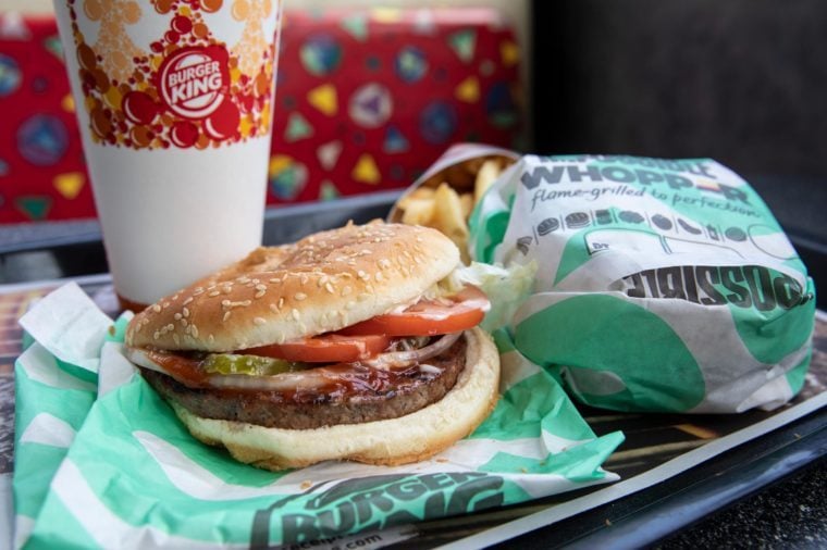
Using depth, how far is the sesame seed bun @ (299, 290) from the green and white striped wrapper @ (236, 503)?
~7.2 centimeters
please estimate depth for the sesame seed bun @ (299, 290)
~36.5 centimeters
What distance is there between the burger @ (324, 349) and the bottom bun @ (368, 436)?
~3.1 centimeters
How far away from the viewer does the burger @ (324, 349) sit?
~36.2 centimeters
I want to know how far the green and white striped wrapper @ (236, 503) is from the camera.
~33.7 centimeters
What's the range from the camera to pixel (182, 367)?
~37.1 centimeters
